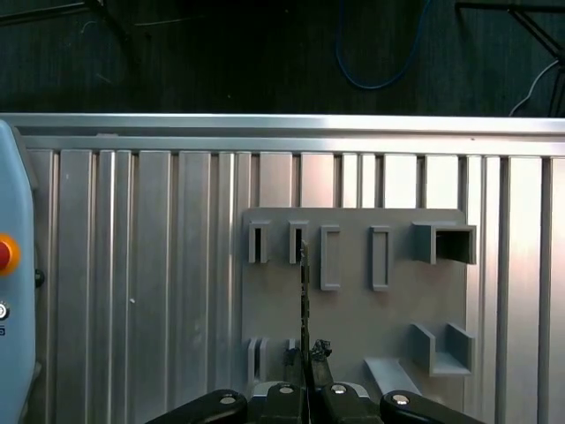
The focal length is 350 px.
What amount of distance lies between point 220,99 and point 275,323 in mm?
954

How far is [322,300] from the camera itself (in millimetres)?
328

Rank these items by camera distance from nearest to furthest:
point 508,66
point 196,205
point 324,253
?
point 324,253
point 196,205
point 508,66

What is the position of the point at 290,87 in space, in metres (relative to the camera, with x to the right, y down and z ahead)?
(0.031, -0.414, 1.125)

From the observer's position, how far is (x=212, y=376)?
338 millimetres

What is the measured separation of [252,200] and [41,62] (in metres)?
1.234

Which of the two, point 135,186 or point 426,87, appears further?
point 426,87

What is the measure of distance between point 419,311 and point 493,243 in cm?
9.6

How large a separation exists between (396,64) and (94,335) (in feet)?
3.709

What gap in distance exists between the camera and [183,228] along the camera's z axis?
338mm

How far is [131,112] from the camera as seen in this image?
3.756ft

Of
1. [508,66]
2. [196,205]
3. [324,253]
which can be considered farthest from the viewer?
[508,66]

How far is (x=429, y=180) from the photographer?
13.06 inches

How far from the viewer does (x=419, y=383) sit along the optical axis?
32.8 cm

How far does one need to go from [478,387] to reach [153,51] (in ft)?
4.051

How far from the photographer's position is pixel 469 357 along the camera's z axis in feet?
0.944

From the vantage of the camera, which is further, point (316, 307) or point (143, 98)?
point (143, 98)

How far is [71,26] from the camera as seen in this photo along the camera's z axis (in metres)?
1.151

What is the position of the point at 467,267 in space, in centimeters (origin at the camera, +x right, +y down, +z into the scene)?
(17.6, 4.8, 32.9)

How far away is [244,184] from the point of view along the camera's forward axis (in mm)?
336

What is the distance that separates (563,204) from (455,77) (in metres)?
0.944

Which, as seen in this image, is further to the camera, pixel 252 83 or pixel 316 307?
pixel 252 83

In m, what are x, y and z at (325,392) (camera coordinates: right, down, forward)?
(0.014, 0.056, 0.110)
